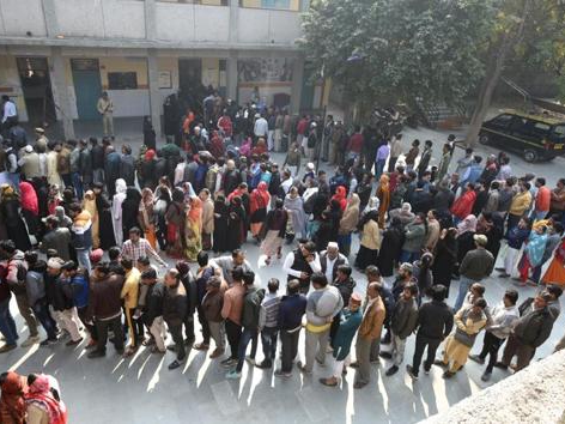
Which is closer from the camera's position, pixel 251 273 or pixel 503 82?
pixel 251 273

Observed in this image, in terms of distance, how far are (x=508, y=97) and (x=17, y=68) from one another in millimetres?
24668

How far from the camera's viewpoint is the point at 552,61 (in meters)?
16.9

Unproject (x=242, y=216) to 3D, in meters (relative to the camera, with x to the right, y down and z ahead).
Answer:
(-0.77, 0.08, 8.40)

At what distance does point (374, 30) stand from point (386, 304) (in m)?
10.2

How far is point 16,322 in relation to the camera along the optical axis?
6.42 m

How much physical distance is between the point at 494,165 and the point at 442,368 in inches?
253

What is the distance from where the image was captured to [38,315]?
5698 millimetres

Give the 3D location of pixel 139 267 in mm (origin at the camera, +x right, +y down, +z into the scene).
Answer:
(-1866, 725, 5676)

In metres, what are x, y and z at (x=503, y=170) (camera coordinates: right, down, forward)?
(5.38, -1.01, 10.89)

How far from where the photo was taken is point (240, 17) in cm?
1474

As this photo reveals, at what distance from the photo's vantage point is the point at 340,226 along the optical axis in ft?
27.7

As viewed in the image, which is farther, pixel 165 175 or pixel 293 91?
pixel 293 91

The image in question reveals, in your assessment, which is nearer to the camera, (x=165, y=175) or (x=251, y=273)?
(x=251, y=273)

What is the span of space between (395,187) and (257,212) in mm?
3204

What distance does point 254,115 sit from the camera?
1399cm

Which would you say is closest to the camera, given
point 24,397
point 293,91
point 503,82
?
point 24,397

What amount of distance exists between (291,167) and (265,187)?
15.6 ft

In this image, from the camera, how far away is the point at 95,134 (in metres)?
14.8

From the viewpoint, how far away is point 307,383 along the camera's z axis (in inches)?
230

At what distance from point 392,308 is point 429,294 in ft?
1.68

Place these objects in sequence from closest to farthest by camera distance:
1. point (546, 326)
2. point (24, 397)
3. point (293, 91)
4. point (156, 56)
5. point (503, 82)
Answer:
point (24, 397) → point (546, 326) → point (156, 56) → point (293, 91) → point (503, 82)

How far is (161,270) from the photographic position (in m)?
8.00
